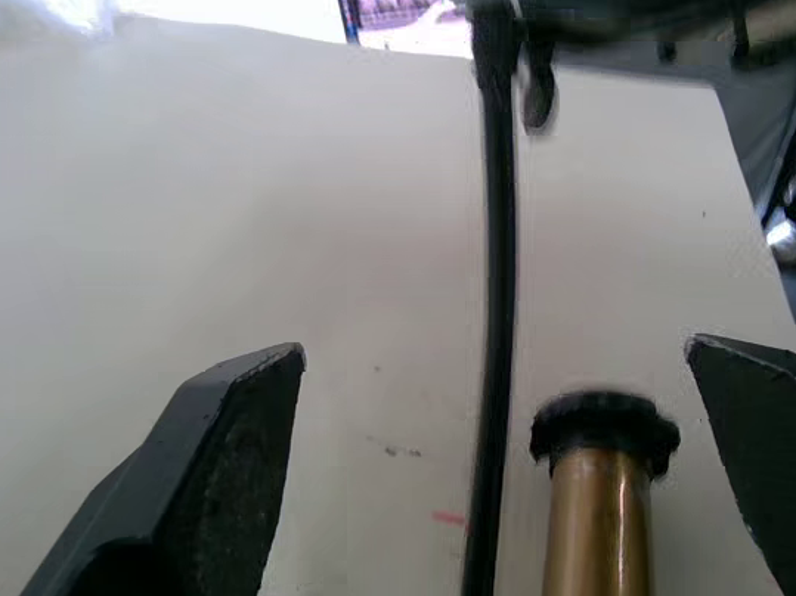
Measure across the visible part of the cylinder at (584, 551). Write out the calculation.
True size: about 2.7 cm
Edges: (547, 551), (647, 551)
Apparent size = 647 - 547 = 100 px
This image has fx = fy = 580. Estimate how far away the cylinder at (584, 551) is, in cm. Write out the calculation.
Distance from the camera = focal length * true size / apparent size = 580 * 2.7 / 100 = 15.7 cm
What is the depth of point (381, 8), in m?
0.80
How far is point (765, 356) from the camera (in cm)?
8.3
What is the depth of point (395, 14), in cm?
81.1
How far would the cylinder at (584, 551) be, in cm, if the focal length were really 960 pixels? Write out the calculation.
Distance from the camera = focal length * true size / apparent size = 960 * 2.7 / 100 = 25.9 cm
